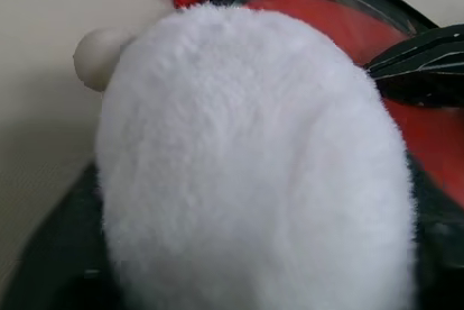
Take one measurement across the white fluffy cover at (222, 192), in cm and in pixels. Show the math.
Actual size ≈ 4.7 cm
Edges: (102, 213), (406, 161)
Size in the image = √((406 - 102)² + (213 - 161)²) = 308 px
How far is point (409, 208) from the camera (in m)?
0.06
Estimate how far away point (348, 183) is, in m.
0.06
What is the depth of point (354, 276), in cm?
5.6
